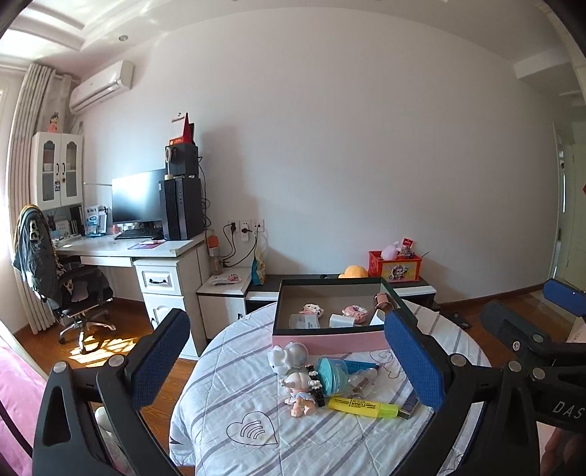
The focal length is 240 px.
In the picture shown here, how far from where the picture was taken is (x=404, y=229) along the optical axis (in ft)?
5.171

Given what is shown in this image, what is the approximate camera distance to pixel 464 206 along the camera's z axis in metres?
1.525

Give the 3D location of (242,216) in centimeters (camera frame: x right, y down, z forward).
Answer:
(-34.4, -14.6, 158.8)

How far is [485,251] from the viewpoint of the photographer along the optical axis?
5.189ft

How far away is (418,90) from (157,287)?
7.409 ft

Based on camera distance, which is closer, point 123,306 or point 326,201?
point 326,201

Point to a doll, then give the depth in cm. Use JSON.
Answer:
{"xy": [301, 392], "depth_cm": 28.8}

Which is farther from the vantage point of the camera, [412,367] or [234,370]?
[234,370]

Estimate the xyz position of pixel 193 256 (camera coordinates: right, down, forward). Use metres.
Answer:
(-0.579, 0.109, 1.289)

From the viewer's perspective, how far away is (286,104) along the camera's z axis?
1439mm

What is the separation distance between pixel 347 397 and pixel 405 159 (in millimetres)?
1618

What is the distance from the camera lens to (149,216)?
143.8 centimetres

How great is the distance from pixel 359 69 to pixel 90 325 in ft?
9.492

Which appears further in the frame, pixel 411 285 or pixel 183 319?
pixel 411 285

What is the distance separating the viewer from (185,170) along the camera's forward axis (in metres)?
1.268

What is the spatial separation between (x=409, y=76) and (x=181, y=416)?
7.173ft

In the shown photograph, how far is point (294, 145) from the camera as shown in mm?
1492

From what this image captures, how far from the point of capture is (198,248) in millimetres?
1366
